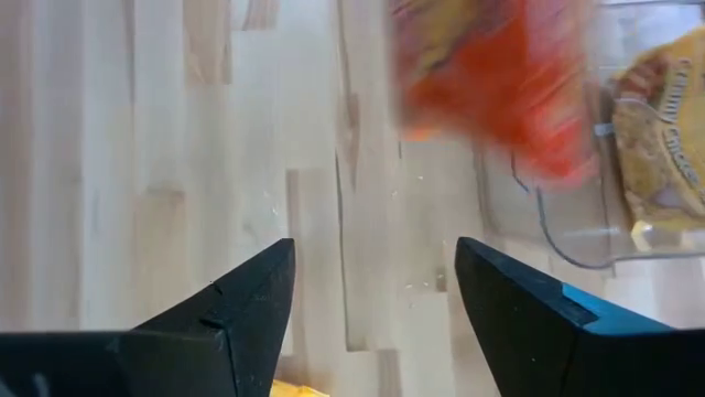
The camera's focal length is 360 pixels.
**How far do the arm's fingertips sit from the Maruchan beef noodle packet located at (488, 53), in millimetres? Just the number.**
281

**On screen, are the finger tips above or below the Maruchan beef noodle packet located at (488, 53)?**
below

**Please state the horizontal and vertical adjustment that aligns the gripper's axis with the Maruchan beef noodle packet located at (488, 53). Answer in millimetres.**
right 113; up 65

